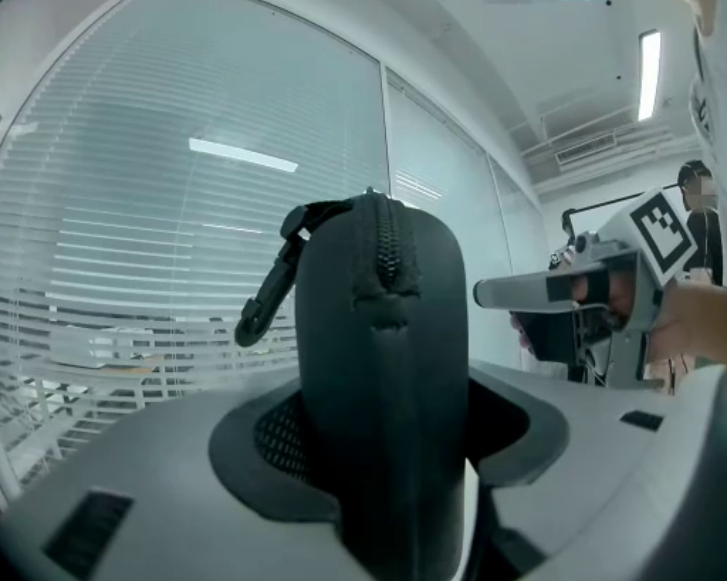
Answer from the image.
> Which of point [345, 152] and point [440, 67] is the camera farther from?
Point [440, 67].
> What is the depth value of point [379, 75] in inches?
25.6 in.
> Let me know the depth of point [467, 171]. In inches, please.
41.1 in.
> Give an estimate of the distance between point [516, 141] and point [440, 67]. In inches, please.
77.0 in.
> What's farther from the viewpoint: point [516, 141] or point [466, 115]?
Point [516, 141].
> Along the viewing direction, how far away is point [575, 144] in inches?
63.2 in.
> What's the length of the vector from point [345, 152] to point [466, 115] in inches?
52.7 in.
